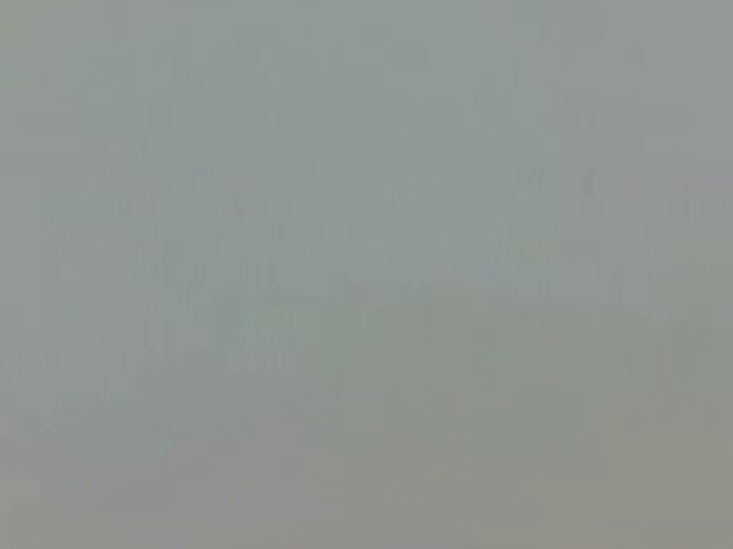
farther one between the surface at x=22, y=488 and the surface at x=718, y=298: the surface at x=22, y=488
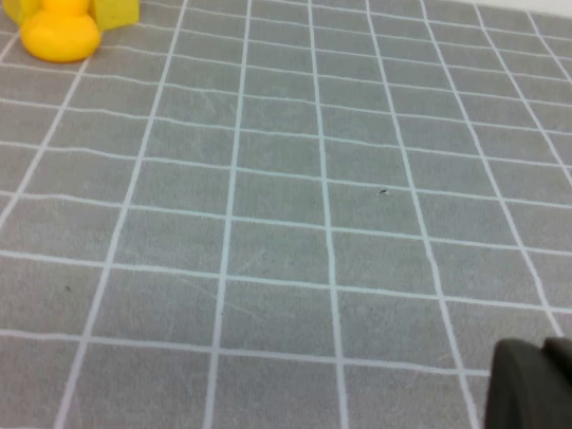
farther one between the surface at x=339, y=49 and the duck seen at x=58, y=24: the surface at x=339, y=49
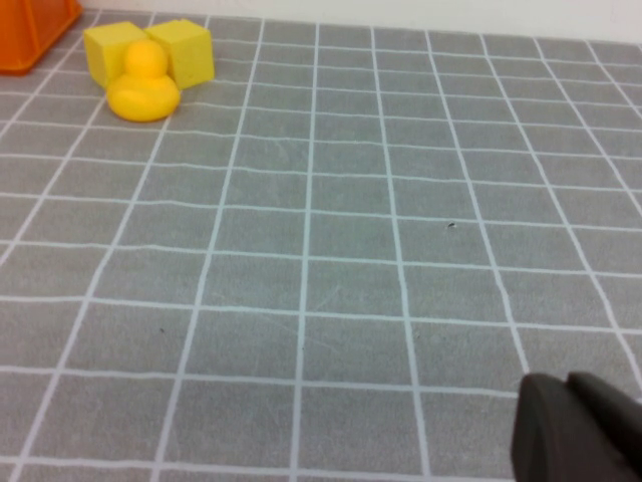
farther one between the surface at x=222, y=461 and the yellow duck seen at x=142, y=87: the yellow duck seen at x=142, y=87
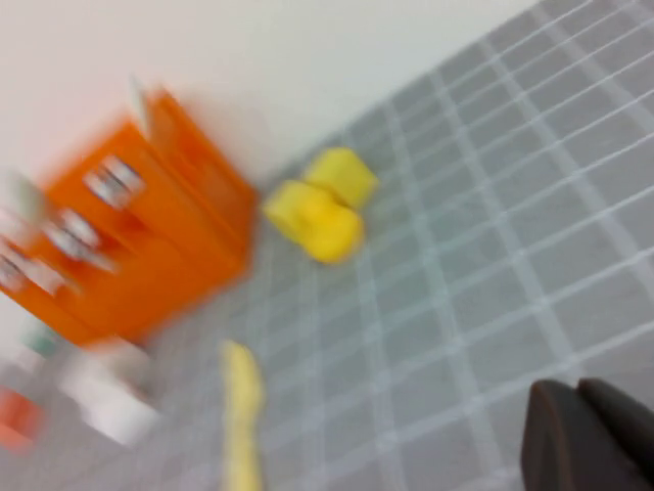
farther one between the holder seen at x=143, y=235 and the surface at x=458, y=332: the holder seen at x=143, y=235
